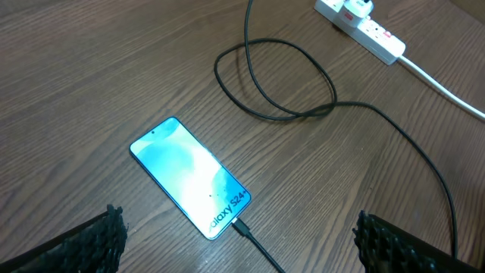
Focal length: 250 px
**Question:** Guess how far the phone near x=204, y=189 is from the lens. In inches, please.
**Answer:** approximately 12.1 in

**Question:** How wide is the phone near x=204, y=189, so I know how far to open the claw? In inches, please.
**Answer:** approximately 2.9 in

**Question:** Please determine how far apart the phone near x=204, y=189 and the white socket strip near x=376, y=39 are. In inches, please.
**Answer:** approximately 17.7 in

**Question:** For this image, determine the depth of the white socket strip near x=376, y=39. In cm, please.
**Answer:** approximately 49.1 cm

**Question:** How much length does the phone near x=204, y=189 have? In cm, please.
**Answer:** approximately 15.6 cm

